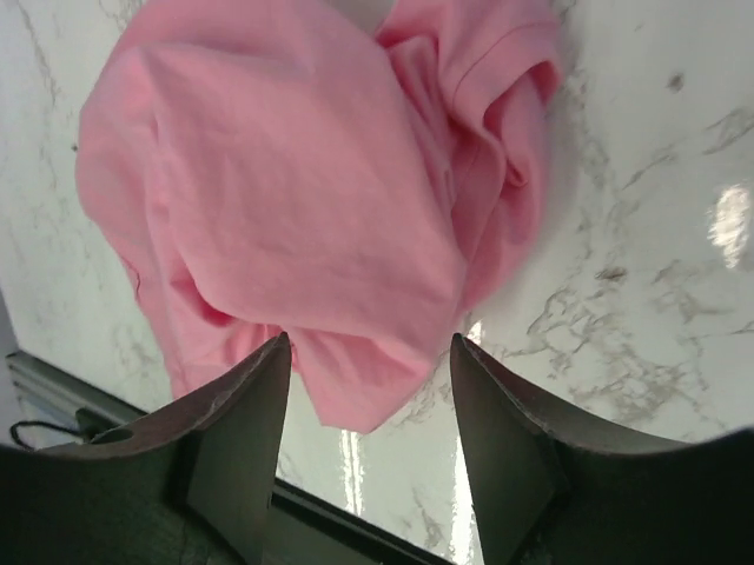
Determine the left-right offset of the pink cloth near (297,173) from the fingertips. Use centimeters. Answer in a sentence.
Taken left-right from the claw, the pink cloth near (297,173) is located 3.2 centimetres left.

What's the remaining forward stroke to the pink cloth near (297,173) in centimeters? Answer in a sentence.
The approach-axis offset between the TCP and the pink cloth near (297,173) is 8.8 centimetres.

